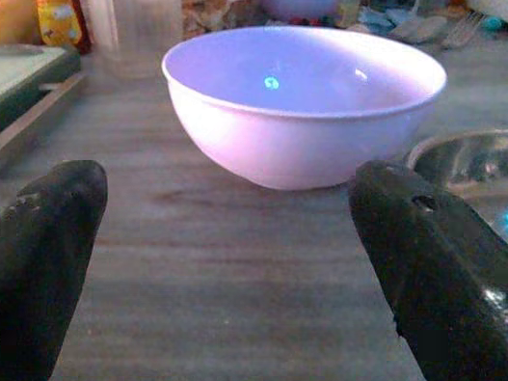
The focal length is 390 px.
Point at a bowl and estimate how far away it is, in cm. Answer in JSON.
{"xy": [303, 101], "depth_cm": 25.0}
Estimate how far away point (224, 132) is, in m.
0.165
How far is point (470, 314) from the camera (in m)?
0.057
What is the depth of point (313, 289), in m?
0.153
